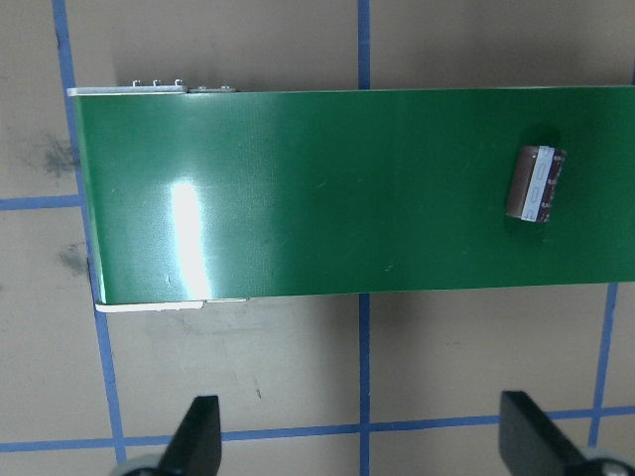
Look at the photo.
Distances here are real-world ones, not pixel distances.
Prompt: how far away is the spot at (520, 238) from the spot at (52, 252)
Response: About 39.6 centimetres.

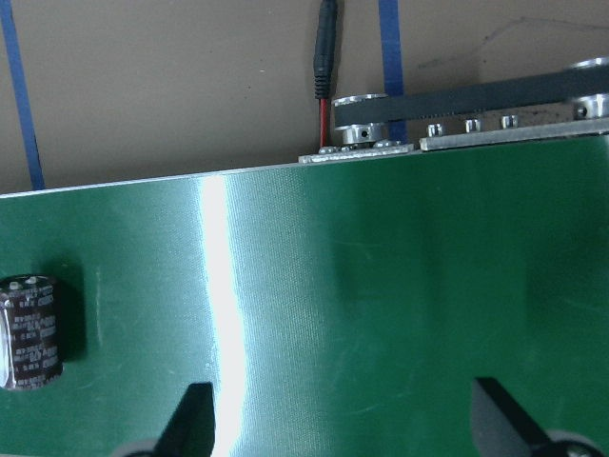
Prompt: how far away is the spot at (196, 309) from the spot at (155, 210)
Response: About 5.2 centimetres.

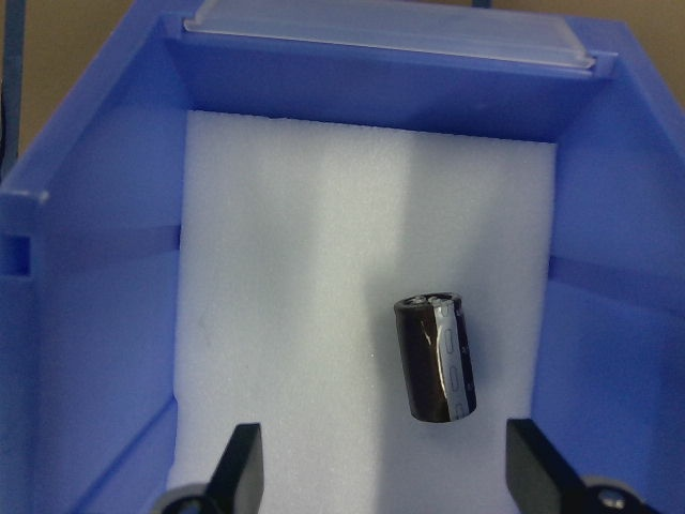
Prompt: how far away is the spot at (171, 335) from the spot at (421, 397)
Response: About 12.5 centimetres.

